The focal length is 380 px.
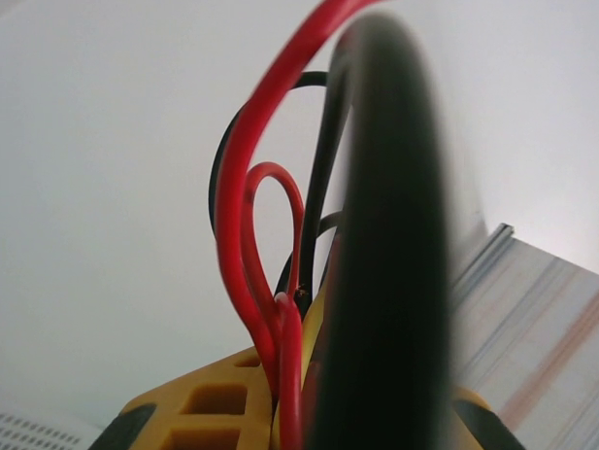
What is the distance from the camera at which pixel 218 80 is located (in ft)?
1.733

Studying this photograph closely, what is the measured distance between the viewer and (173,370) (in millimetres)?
660

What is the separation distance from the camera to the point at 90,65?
446 mm

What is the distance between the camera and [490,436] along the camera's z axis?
5.5 cm

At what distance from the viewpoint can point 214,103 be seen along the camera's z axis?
53.6 cm

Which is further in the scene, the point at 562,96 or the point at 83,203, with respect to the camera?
the point at 562,96

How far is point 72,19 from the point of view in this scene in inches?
16.61

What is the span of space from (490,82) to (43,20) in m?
0.771

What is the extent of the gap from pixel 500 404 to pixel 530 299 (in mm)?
246

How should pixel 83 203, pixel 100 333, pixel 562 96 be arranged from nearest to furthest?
pixel 83 203 < pixel 100 333 < pixel 562 96

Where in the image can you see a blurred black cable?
(387, 231)

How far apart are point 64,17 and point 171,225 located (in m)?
0.287

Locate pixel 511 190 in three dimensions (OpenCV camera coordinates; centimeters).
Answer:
(53.2, -8.6, 94.7)

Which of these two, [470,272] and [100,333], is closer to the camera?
[100,333]

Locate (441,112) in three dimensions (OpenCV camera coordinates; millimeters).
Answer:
(278, -221, 738)

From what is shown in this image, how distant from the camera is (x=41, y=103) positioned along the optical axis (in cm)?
43.3

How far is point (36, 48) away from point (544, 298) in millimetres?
1014

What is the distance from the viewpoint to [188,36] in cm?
48.9
